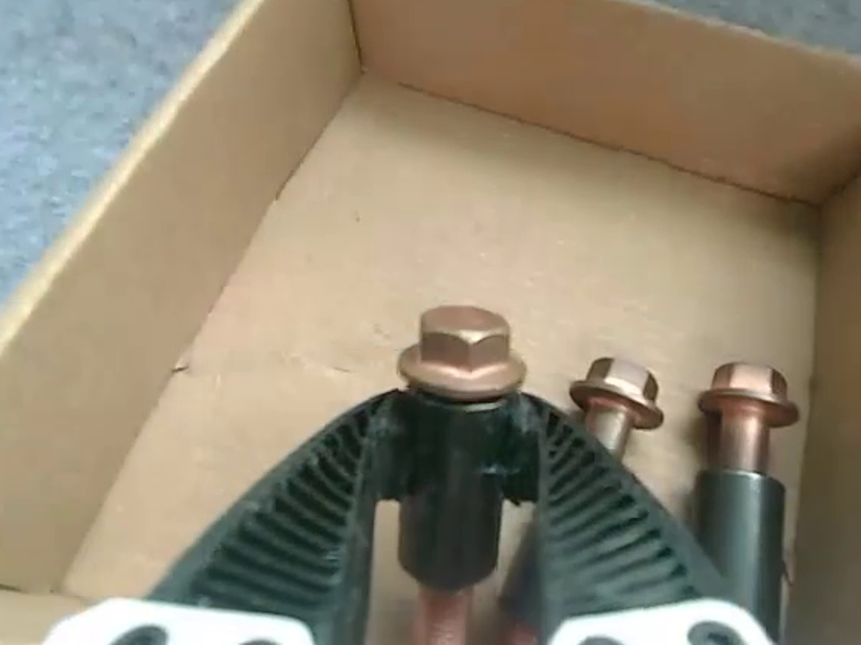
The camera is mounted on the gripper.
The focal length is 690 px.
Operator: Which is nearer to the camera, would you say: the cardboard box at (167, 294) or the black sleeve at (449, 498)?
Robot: the black sleeve
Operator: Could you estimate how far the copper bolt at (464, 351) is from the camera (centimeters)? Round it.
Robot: roughly 11 cm
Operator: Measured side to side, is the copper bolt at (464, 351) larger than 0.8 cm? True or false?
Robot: true
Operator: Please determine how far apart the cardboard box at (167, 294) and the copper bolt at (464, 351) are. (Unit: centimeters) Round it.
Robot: roughly 8 cm
